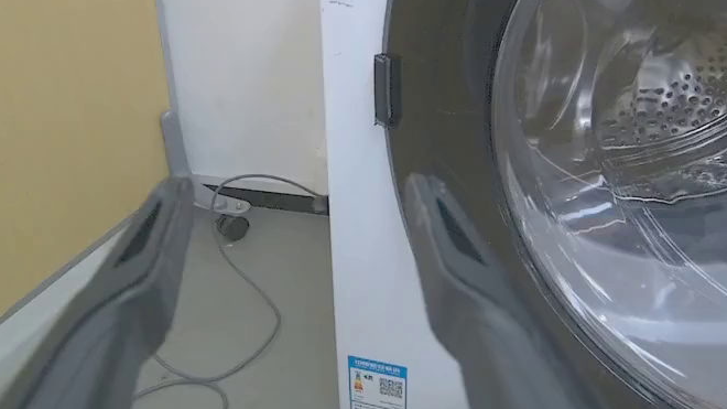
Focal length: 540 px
(1) How far off is pixel (x=495, y=56) from whoever took this picture? No need to be exact.
Solution: approximately 43 centimeters
(2) Tell me the distance from the viewpoint to pixel (x=357, y=106). No need to be exact.
Solution: approximately 47 centimeters
(3) I'd like to know which is nearer the camera: pixel (x=390, y=72) or pixel (x=229, y=402).
Solution: pixel (x=390, y=72)
(4) Quick one: how much further out is pixel (x=217, y=353) than pixel (x=496, y=152)? No need to be exact.
Solution: approximately 38 centimeters
(5) Depth estimate for pixel (x=697, y=268), please. No need to be exact.
Solution: approximately 50 centimeters
(6) Based on this photo, what's the distance between pixel (x=496, y=152) and pixel (x=357, y=106)? No need to be exact.
Solution: approximately 13 centimeters
